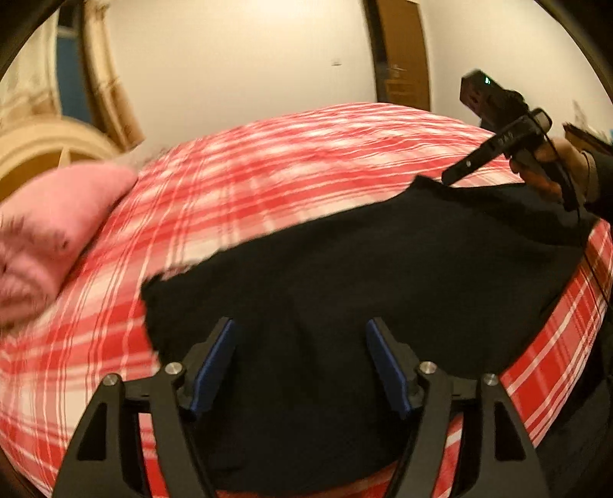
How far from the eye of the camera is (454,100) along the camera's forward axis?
1692 mm

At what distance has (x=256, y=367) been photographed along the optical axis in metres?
0.116

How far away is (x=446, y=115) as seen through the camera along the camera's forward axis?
1.900 meters

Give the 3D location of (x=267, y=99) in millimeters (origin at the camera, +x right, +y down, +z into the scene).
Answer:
(-271, -1384, 1639)

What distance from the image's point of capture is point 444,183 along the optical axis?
0.745ft

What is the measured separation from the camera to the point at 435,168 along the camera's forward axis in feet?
1.086

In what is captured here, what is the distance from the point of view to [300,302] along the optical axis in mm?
141

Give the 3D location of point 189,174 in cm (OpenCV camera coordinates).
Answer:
(-26.1, -20.8, 48.7)

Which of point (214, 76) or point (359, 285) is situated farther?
point (214, 76)

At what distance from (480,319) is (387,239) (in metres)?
0.093

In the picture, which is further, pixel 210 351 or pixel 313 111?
pixel 313 111

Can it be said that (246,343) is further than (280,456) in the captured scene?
Yes

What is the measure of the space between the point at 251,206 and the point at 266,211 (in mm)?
28

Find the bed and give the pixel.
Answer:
(267, 172)

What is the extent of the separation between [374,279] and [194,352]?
4.50 inches

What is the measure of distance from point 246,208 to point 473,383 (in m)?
0.288

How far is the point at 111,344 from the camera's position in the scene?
151 millimetres

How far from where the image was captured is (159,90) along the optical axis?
123.9 cm
